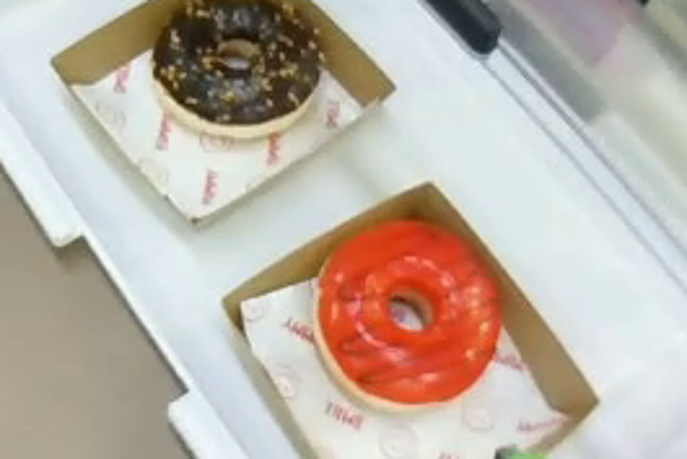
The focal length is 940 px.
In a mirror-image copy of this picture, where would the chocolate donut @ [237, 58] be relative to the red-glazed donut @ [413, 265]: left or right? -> right
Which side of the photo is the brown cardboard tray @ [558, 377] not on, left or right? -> left
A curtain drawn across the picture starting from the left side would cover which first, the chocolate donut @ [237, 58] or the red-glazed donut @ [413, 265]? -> the chocolate donut
